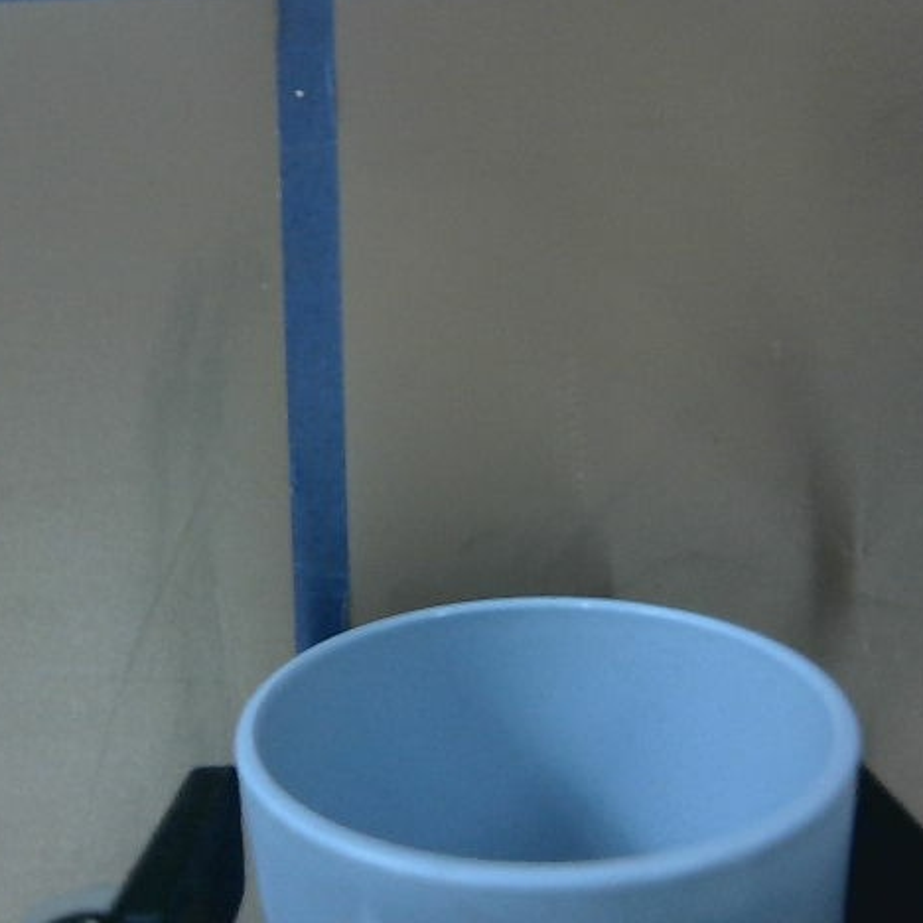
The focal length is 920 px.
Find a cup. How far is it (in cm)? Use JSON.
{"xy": [513, 760], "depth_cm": 15.2}
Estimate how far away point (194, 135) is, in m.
0.157
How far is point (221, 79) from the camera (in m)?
0.156
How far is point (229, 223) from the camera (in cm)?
15.8
